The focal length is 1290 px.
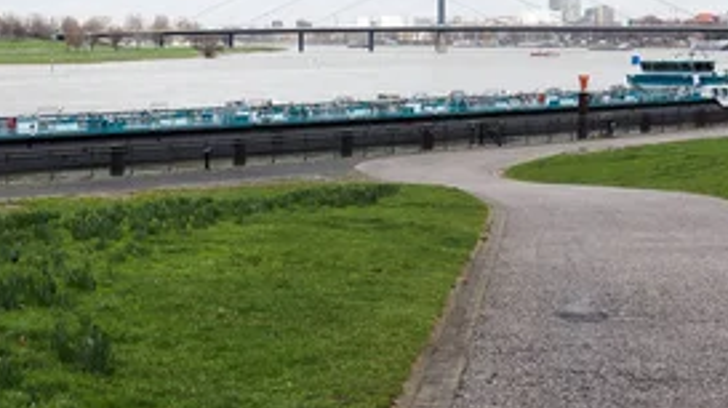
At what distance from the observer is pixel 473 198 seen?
25.3 meters

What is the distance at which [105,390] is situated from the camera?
887 centimetres

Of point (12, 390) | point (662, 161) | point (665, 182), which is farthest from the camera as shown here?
point (662, 161)

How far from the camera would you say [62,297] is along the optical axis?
38.6 ft

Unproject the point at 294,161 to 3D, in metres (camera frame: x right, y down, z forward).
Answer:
(-2.10, -1.29, 38.94)

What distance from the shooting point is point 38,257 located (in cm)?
1440

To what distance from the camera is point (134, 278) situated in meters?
13.2

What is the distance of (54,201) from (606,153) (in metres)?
19.1

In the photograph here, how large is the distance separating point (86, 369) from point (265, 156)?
108 ft

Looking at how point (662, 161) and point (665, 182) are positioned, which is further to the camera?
point (662, 161)

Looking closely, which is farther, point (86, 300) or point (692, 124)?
point (692, 124)

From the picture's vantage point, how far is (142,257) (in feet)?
48.3

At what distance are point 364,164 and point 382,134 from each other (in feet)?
32.1

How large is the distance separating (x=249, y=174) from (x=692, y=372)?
2418cm

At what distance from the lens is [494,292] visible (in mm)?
14125

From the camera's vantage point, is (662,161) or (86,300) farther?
(662,161)

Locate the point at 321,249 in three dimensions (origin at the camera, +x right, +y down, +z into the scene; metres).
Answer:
(-0.53, 0.55, 15.80)

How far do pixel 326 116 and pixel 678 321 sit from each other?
1557 inches

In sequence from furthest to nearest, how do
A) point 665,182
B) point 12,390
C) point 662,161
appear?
point 662,161 > point 665,182 > point 12,390

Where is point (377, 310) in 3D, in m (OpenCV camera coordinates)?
(0.12, 1.00, 12.13)

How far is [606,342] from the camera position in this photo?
37.8 ft

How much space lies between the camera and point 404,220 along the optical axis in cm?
1973

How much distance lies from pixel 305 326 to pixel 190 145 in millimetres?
31907
